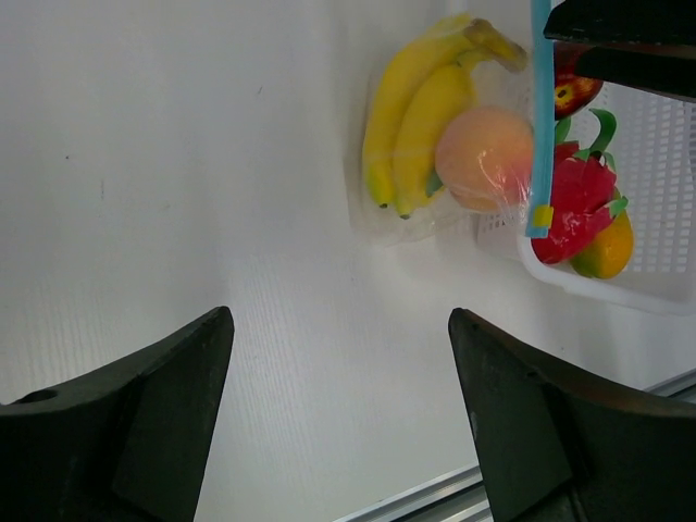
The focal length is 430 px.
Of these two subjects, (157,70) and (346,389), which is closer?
(157,70)

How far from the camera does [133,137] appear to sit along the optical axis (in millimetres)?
328

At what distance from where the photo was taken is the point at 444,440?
16.96 inches

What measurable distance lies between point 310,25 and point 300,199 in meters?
0.16

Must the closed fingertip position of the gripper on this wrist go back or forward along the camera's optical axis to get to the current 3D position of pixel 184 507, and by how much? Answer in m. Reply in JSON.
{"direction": "back", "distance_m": 0.045}

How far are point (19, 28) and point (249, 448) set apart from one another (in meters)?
0.36

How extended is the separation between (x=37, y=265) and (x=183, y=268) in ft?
0.32

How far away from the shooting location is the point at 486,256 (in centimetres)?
46.3

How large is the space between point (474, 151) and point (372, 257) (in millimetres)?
142

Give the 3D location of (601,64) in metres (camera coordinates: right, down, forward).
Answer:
(0.163, -0.130, 0.271)

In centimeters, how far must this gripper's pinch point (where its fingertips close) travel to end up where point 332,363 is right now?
24.7

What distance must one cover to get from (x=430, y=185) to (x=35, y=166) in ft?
0.97

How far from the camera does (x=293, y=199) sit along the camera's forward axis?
37.8 cm

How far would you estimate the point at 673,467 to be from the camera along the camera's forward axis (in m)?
0.05

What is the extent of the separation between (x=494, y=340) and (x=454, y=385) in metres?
0.35

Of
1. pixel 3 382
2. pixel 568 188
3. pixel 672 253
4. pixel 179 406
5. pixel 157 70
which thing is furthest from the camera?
pixel 672 253

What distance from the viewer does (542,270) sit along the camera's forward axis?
35.5 cm

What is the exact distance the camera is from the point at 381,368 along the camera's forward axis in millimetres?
405

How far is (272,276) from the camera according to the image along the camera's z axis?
367 mm

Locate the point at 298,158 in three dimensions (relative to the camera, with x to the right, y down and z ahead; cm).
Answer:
(-4.6, -9.6, 38.1)

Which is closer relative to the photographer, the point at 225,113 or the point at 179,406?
the point at 179,406

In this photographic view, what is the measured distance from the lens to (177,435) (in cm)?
9.9

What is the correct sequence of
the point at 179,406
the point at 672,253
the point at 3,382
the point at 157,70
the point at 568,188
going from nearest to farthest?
the point at 179,406
the point at 3,382
the point at 157,70
the point at 568,188
the point at 672,253

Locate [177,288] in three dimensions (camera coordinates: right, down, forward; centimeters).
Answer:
(-13.7, 1.9, 33.6)

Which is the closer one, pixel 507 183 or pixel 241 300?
pixel 507 183

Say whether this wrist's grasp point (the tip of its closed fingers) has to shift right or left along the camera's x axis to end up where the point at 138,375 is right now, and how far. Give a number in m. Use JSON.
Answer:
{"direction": "left", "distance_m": 0.041}

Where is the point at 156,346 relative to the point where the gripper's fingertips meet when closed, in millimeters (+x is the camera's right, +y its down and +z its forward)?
(-47, 1, -44)
